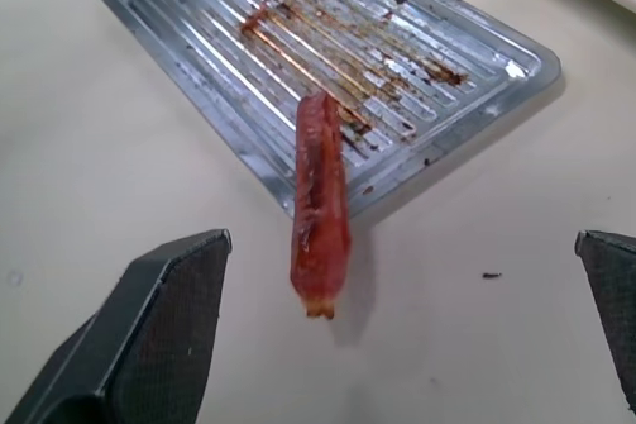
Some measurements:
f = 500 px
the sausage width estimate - 1.8 cm
